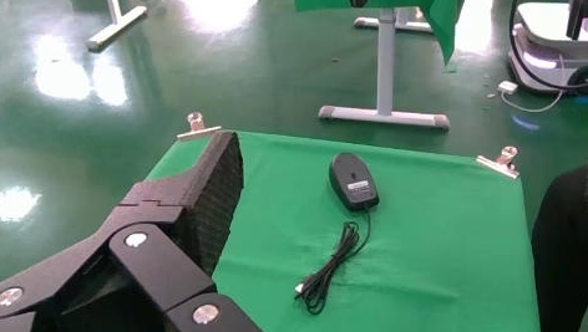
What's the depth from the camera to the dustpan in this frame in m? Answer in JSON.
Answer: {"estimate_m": null}
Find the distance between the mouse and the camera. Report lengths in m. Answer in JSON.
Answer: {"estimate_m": 0.78}
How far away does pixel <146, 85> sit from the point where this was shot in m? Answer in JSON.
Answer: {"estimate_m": 2.42}
